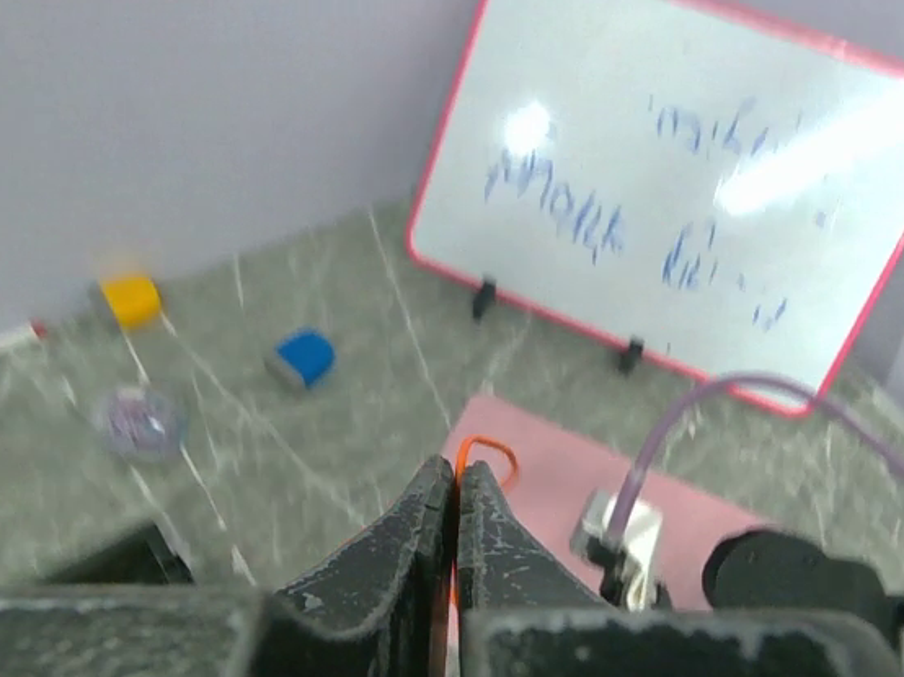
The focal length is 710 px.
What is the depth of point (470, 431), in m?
0.631
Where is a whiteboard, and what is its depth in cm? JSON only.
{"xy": [691, 160], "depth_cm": 61.4}
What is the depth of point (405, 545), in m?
0.093
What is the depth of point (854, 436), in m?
0.694
